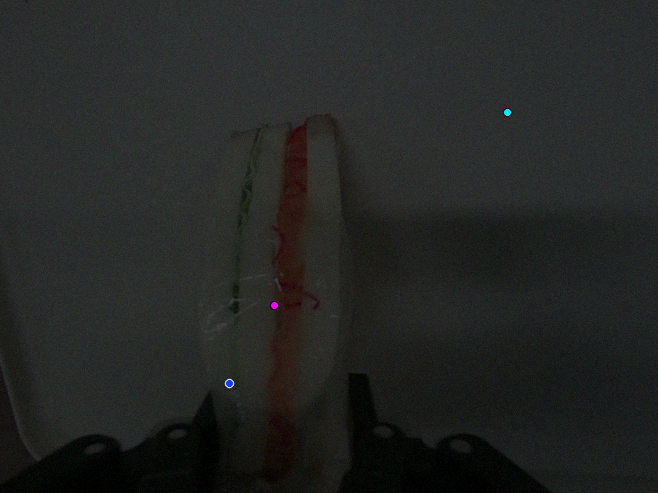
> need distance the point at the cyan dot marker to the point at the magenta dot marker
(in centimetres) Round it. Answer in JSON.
{"estimate_cm": 13}
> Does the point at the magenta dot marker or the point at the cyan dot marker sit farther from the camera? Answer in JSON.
{"estimate": "point at the cyan dot marker"}
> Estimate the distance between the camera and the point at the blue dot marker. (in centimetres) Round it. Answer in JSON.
{"estimate_cm": 13}
